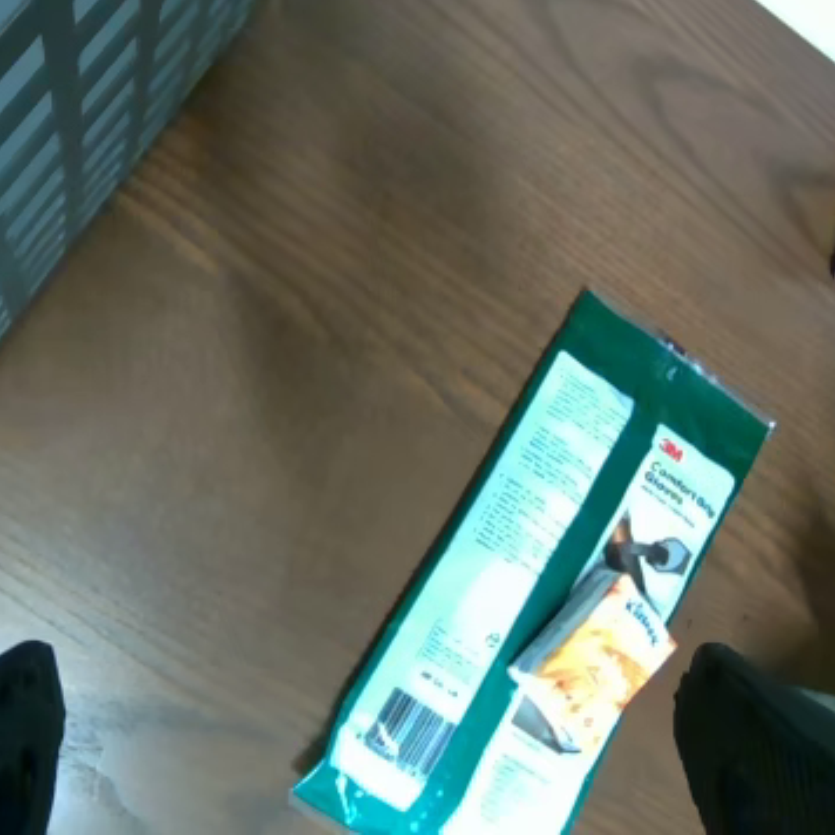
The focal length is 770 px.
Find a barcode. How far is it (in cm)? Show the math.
Pixel: (406, 740)
Edge pixels: (377, 715), (439, 754)
Apparent size = sqrt((439 - 377)**2 + (754 - 715)**2) = 73 px
True size ~ 3.6 cm
Distance = focal length * true size / apparent size = 770 * 3.6 / 73 = 38.0 cm
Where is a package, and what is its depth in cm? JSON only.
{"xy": [599, 496], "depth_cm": 40.4}
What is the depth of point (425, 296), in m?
0.404
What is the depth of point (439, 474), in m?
0.395
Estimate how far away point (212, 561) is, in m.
0.359
